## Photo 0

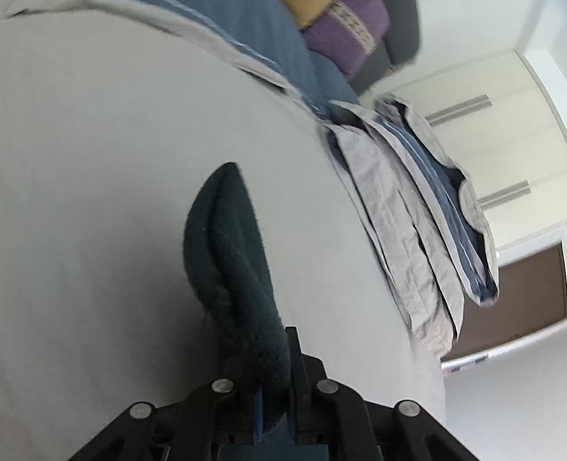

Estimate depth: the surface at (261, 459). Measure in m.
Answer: 0.136 m
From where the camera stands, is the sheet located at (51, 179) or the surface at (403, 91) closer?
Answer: The sheet located at (51, 179)
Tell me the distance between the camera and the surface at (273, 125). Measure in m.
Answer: 0.410 m
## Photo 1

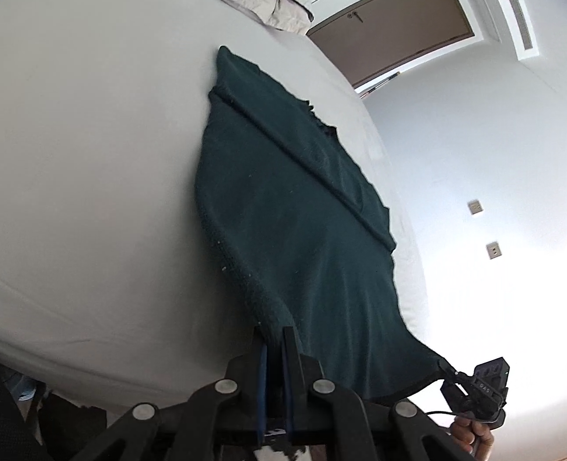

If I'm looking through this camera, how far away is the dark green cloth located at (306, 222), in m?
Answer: 0.325 m
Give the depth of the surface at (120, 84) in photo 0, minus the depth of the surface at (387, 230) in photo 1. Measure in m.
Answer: -0.403 m
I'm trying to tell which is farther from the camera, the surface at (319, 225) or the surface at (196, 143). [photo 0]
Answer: The surface at (319, 225)
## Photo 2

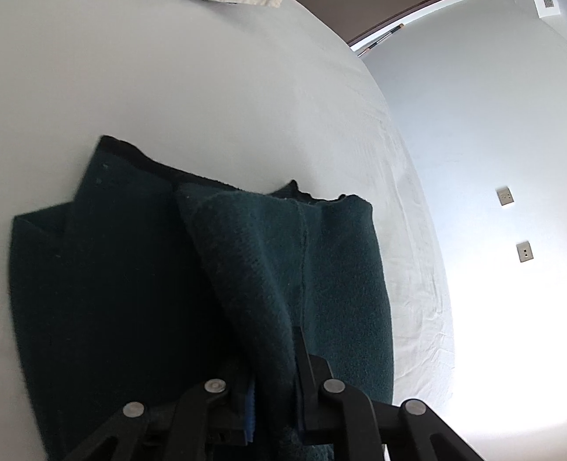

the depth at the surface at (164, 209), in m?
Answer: 0.163 m
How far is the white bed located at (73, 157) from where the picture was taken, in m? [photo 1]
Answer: 0.138 m
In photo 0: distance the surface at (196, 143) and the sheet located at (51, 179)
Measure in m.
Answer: 0.143 m
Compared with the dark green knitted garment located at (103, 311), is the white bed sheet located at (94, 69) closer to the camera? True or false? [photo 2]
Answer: False
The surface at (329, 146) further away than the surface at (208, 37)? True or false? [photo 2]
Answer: True
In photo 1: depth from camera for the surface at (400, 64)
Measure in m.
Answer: 2.555 m
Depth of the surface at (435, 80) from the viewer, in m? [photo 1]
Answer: 2.237 m
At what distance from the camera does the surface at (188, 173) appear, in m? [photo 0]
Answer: 0.217 m
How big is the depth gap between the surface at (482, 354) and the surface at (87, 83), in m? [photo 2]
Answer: 0.935 m
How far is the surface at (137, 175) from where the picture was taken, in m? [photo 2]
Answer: 0.163 m
